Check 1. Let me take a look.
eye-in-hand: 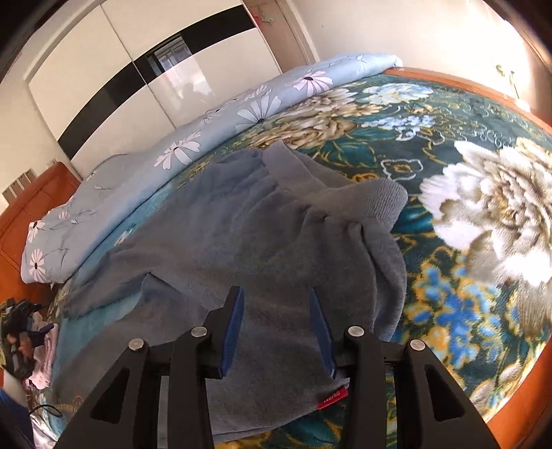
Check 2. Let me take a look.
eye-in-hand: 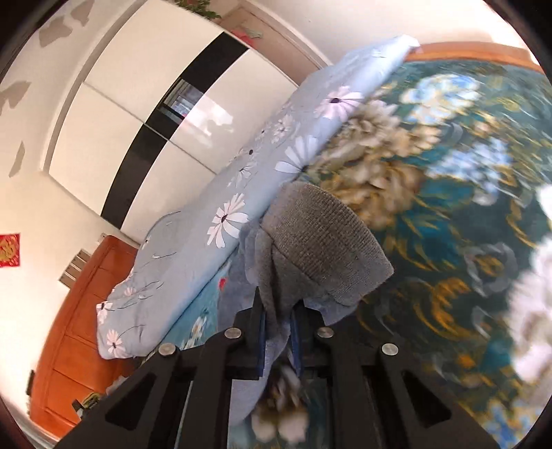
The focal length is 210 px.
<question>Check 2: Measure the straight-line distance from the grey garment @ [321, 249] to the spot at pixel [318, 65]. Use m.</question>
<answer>About 3.459 m.</answer>
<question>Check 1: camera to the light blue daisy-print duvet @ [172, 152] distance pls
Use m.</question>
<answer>About 0.570 m.</answer>
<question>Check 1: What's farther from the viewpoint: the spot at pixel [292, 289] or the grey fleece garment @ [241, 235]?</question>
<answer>The grey fleece garment @ [241, 235].</answer>
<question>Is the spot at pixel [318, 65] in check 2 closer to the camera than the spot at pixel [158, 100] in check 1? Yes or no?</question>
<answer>No.</answer>
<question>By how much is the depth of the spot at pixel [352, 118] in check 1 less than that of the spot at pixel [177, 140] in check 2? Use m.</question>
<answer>1.146 m.</answer>
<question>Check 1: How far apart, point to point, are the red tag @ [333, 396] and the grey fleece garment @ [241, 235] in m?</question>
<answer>About 0.164 m.</answer>
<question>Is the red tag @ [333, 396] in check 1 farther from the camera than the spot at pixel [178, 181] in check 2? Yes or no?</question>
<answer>No.</answer>
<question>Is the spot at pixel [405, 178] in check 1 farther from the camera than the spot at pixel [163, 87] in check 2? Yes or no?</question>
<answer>No.</answer>
